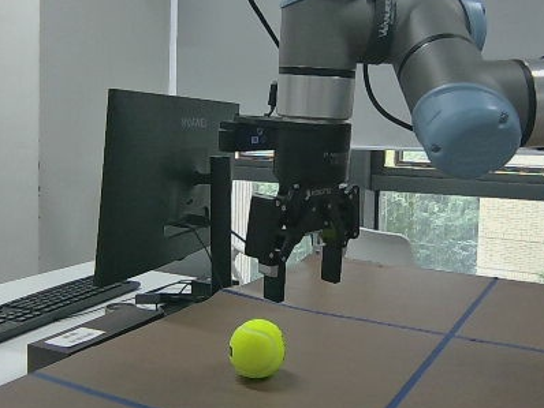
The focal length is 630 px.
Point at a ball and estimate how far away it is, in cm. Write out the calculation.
Position in the image: (256, 348)
Edge pixels: (257, 318), (257, 378)
Size in pixels = 378 - 318 = 60 px
Actual size ≈ 6.7 cm
Distance = focal length · actual size / size in pixels = 630 · 6.7 / 60 = 70.3 cm
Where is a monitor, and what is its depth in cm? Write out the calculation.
Position in the image: (166, 187)
Edge pixels: (162, 267), (171, 96)
Size in pixels = √((171 - 162)² + (267 - 96)²) = 171 px
Actual size ≈ 31.0 cm
Distance = focal length · actual size / size in pixels = 630 · 31.0 / 171 = 114.2 cm
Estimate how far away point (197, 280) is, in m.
1.428
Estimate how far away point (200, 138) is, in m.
1.257
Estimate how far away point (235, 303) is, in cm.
103.0
